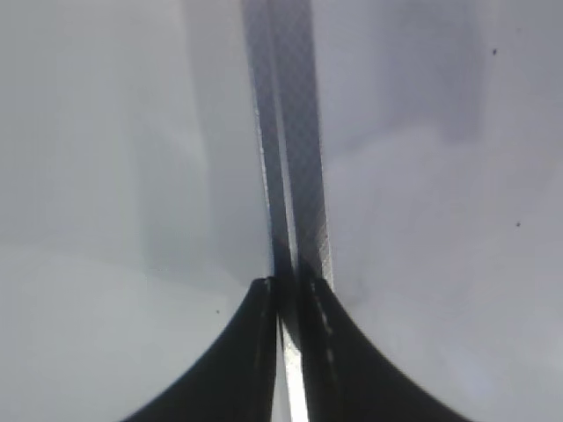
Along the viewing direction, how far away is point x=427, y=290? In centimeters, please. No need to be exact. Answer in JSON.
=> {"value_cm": 13}
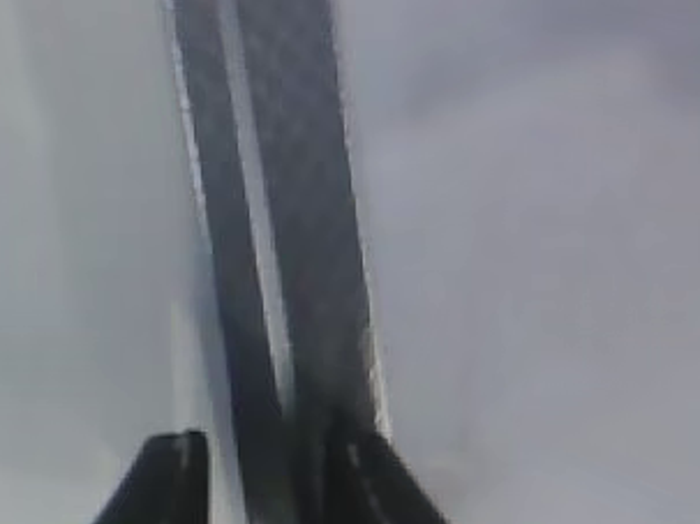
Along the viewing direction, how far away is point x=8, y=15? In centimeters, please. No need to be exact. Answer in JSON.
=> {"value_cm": 12}
